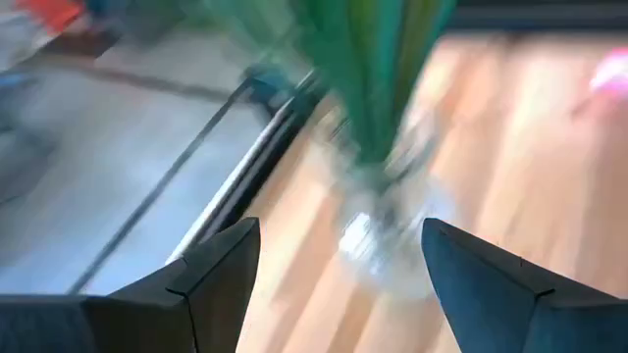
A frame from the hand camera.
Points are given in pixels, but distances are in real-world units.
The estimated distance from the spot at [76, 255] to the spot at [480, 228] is 207.9 cm.
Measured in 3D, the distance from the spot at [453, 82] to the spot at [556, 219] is 15.3 cm.
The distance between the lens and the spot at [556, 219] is 20.7 cm.
